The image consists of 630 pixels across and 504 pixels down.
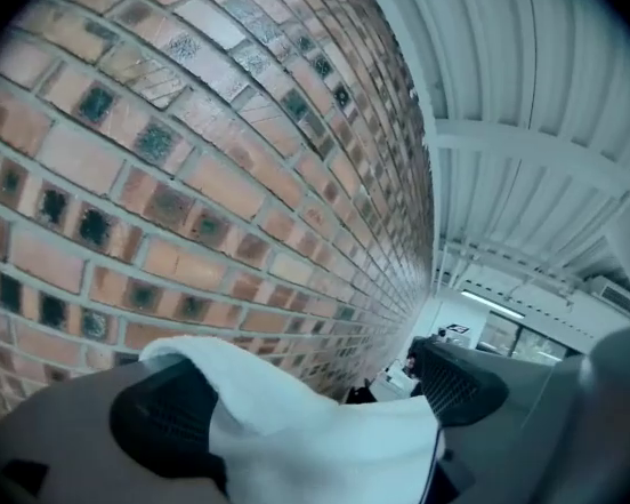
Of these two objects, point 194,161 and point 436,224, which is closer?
point 194,161

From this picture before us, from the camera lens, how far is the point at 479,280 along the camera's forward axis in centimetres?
253.2

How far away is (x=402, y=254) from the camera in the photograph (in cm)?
84.9

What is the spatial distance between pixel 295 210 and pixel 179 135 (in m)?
0.208

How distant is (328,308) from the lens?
48.0 centimetres

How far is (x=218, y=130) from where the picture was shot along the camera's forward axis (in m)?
0.185

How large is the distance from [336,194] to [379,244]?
1.018ft

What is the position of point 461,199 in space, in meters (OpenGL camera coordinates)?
(1.466, 0.556, -1.394)

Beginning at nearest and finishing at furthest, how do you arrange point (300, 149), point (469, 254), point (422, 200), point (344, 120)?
1. point (300, 149)
2. point (344, 120)
3. point (422, 200)
4. point (469, 254)

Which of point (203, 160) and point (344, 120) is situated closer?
point (203, 160)

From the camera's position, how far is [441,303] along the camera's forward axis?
122.68 inches

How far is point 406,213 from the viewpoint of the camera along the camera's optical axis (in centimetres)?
72.2

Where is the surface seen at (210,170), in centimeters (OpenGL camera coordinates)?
(-13.4, 10.6, -19.6)

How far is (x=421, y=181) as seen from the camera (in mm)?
773

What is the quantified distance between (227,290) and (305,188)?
223mm

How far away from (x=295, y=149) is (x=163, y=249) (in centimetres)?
24.7

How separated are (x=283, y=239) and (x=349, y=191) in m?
0.206

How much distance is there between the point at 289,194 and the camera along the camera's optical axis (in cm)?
29.0

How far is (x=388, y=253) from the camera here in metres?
0.690

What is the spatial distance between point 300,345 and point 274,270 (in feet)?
0.860

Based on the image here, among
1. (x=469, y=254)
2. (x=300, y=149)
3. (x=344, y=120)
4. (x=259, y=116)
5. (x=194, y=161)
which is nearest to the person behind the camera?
(x=194, y=161)

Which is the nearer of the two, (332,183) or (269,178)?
(269,178)

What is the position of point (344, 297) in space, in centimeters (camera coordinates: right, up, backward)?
(9.2, -14.5, -52.9)
